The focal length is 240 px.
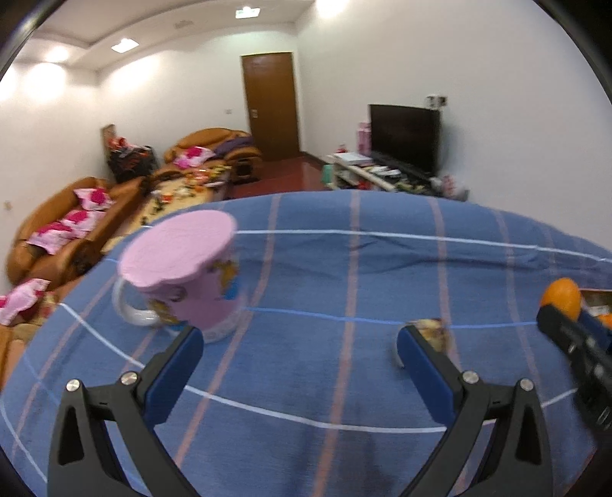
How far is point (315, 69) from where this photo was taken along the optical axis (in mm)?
2598

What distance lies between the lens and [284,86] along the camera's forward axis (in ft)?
10.79

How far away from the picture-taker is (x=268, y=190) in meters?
2.77

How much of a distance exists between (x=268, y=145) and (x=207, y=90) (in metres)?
1.54

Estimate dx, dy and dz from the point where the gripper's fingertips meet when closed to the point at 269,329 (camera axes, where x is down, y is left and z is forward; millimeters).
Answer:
(22, 25, 60)

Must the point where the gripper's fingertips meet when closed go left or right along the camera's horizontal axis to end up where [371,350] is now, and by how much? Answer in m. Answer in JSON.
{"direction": "right", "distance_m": 0.056}

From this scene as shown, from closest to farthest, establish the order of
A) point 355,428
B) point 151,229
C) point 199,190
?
point 355,428 → point 151,229 → point 199,190

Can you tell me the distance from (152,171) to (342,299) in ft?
13.02

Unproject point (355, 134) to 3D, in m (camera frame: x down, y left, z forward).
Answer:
(-1.400, -0.625, 2.257)

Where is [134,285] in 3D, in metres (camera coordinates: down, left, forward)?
(0.016, 0.110, 0.127)

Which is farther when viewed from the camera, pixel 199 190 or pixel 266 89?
pixel 266 89

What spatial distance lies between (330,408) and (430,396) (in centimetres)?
8.2

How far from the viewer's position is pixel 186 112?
9.883 feet

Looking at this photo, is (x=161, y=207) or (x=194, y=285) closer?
(x=194, y=285)

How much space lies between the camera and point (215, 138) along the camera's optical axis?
3121mm

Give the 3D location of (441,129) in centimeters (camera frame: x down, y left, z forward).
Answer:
(-88.2, -95.3, 116.5)

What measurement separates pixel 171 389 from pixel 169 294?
8.4 centimetres

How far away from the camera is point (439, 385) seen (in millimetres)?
63

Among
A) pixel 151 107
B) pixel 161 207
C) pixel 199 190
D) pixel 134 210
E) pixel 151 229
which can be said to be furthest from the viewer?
pixel 151 107

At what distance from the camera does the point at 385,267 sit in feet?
0.71

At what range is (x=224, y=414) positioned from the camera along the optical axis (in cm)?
12.8

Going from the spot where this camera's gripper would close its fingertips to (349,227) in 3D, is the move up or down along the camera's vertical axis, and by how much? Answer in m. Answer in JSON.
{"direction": "up", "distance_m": 0.069}

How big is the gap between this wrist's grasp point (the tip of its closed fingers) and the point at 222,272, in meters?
0.07

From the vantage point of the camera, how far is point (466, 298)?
0.602ft

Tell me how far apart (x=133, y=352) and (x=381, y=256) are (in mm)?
258

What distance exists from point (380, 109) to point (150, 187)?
2935 millimetres

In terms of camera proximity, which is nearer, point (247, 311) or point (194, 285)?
point (194, 285)
